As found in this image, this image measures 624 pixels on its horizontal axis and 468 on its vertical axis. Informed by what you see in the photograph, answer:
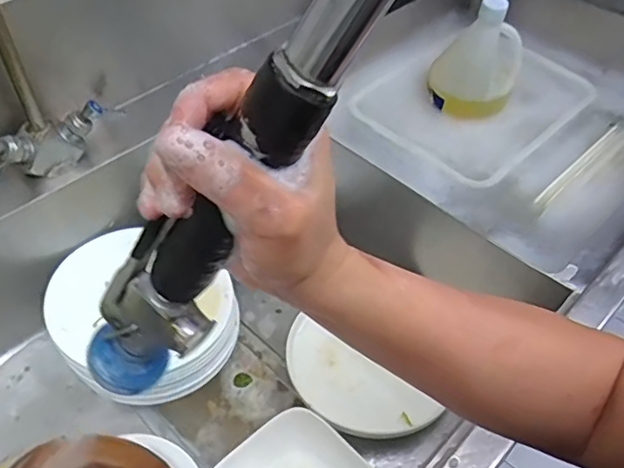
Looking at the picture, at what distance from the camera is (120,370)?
33.6cm

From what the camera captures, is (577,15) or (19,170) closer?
(19,170)

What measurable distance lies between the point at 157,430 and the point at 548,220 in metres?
0.62

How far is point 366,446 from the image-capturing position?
2.221 ft

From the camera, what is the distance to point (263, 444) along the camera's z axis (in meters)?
0.58

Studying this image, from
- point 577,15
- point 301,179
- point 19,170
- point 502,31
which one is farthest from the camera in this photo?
point 577,15

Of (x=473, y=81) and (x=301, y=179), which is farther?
(x=473, y=81)

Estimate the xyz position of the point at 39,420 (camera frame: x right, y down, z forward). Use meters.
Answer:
(-0.346, 0.239, 0.705)

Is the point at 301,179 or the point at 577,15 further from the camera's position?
the point at 577,15

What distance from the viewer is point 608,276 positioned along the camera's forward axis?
0.57 metres

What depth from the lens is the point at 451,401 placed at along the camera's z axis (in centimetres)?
31.4

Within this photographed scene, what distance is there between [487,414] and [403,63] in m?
0.89

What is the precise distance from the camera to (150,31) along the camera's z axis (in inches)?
33.65

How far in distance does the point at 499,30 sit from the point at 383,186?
333 mm

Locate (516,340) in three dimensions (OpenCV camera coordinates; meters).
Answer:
(0.110, 0.058, 0.299)

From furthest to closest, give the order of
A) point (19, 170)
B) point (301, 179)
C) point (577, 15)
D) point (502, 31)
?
point (577, 15) > point (502, 31) > point (19, 170) > point (301, 179)

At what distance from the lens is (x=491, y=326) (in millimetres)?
300

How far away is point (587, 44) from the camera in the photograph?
1.06m

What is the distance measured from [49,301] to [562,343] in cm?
61.6

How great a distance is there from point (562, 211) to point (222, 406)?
564mm

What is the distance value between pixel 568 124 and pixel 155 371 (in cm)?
84.7

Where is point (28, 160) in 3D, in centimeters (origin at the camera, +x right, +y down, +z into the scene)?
(-33.9, -8.4, 69.4)

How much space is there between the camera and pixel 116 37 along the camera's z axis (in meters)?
0.84
